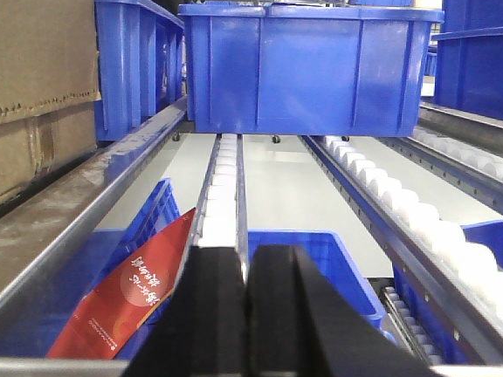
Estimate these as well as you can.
the blue plastic bin at (277, 69) - width	17.3 centimetres.
physical length of the blue plastic bin at (277, 69)	32.4 centimetres.
nearest to cam (the blue plastic bin at (277, 69)|the conveyor at (47, 228))	The conveyor.
